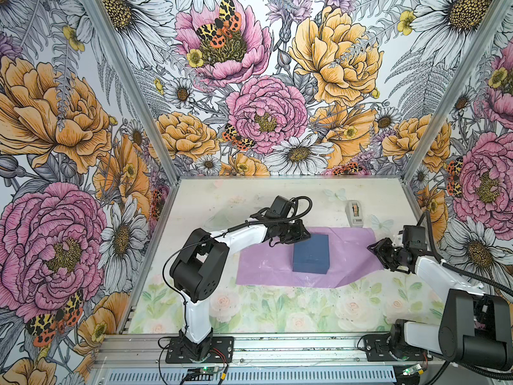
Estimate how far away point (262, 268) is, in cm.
93.0
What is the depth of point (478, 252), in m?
0.835
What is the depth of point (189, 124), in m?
1.058
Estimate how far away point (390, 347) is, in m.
0.735
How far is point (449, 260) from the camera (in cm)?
97.7
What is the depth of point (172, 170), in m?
1.219
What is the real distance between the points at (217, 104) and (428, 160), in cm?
96.6
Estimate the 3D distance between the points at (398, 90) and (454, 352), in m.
0.886
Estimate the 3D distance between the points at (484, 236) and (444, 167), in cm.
32.3
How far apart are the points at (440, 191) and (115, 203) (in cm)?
126.0
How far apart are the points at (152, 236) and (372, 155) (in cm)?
109.1
